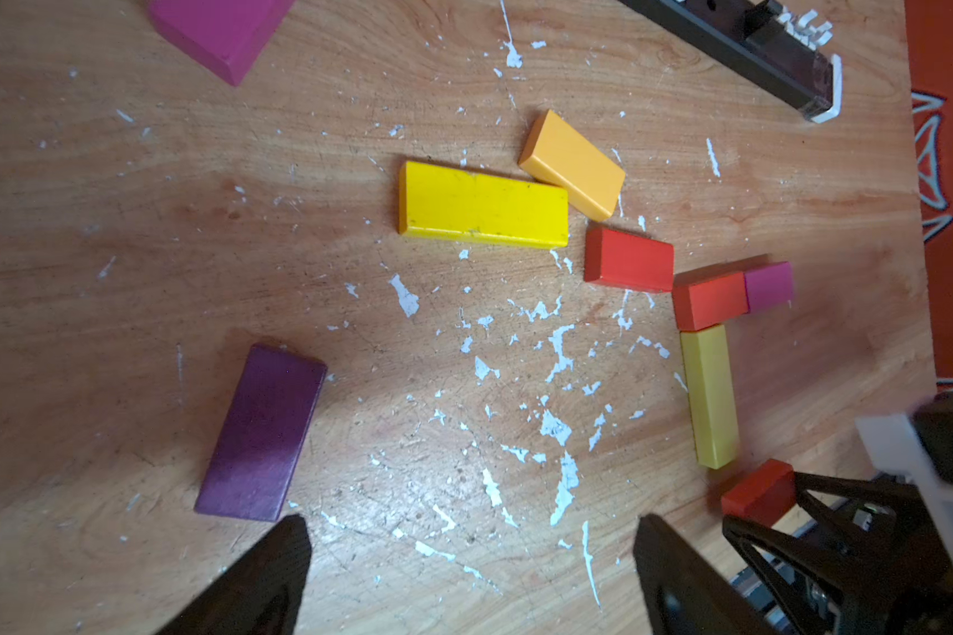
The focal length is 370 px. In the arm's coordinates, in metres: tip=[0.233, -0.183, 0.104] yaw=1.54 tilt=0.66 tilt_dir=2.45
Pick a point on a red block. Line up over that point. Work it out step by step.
Red block: at (628, 262)
Where the gripper would land: (388, 444)
Error right in the picture ≈ 0.136 m
Error up in the picture ≈ 0.088 m
Picture right, in the arm's axes = (cos(yaw), sin(yaw)) = (cos(1.54), sin(1.54)) = (0.031, 1.000)
Picture up, in the arm's axes = (-sin(yaw), cos(yaw)) = (-1.000, 0.031)
Move = error right * picture right + error up * picture up = 0.136 * (0.031, 1.000) + 0.088 * (-1.000, 0.031) = (-0.084, 0.139) m
Goal = tip + move = (0.233, -0.183) + (-0.084, 0.139) = (0.149, -0.044) m
Length of the move = sqrt((-0.084)^2 + 0.139^2) = 0.162 m
Lined up before moving (within 0.02 m)? 0.162 >= 0.02, so no
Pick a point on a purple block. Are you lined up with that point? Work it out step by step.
Purple block: at (269, 414)
Where the gripper would land: (388, 444)
Error right in the picture ≈ -0.049 m
Error up in the picture ≈ 0.020 m
Picture right, in the arm's axes = (cos(yaw), sin(yaw)) = (cos(1.54), sin(1.54)) = (0.031, 1.000)
Picture up, in the arm's axes = (-sin(yaw), cos(yaw)) = (-1.000, 0.031)
Move = error right * picture right + error up * picture up = -0.049 * (0.031, 1.000) + 0.020 * (-1.000, 0.031) = (-0.022, -0.048) m
Goal = tip + move = (0.233, -0.183) + (-0.022, -0.048) = (0.211, -0.231) m
Length of the move = sqrt((-0.022)^2 + (-0.048)^2) = 0.053 m
Lined up (within 0.02 m)? 0.053 >= 0.02, so no
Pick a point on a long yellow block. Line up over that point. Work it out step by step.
Long yellow block: at (458, 204)
Where the gripper would land: (388, 444)
Error right in the picture ≈ 0.028 m
Error up in the picture ≈ 0.106 m
Picture right, in the arm's axes = (cos(yaw), sin(yaw)) = (cos(1.54), sin(1.54)) = (0.031, 1.000)
Picture up, in the arm's axes = (-sin(yaw), cos(yaw)) = (-1.000, 0.031)
Move = error right * picture right + error up * picture up = 0.028 * (0.031, 1.000) + 0.106 * (-1.000, 0.031) = (-0.105, 0.031) m
Goal = tip + move = (0.233, -0.183) + (-0.105, 0.031) = (0.128, -0.152) m
Length of the move = sqrt((-0.105)^2 + 0.031^2) = 0.109 m
Lined up before moving (within 0.02 m)? 0.109 >= 0.02, so no
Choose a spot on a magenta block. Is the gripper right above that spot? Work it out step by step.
Magenta block: at (221, 31)
Where the gripper would land: (388, 444)
Error right in the picture ≈ -0.068 m
Error up in the picture ≈ 0.152 m
Picture right, in the arm's axes = (cos(yaw), sin(yaw)) = (cos(1.54), sin(1.54)) = (0.031, 1.000)
Picture up, in the arm's axes = (-sin(yaw), cos(yaw)) = (-1.000, 0.031)
Move = error right * picture right + error up * picture up = -0.068 * (0.031, 1.000) + 0.152 * (-1.000, 0.031) = (-0.154, -0.063) m
Goal = tip + move = (0.233, -0.183) + (-0.154, -0.063) = (0.079, -0.246) m
Length of the move = sqrt((-0.154)^2 + (-0.063)^2) = 0.166 m
Lined up (within 0.02 m)? 0.166 >= 0.02, so no
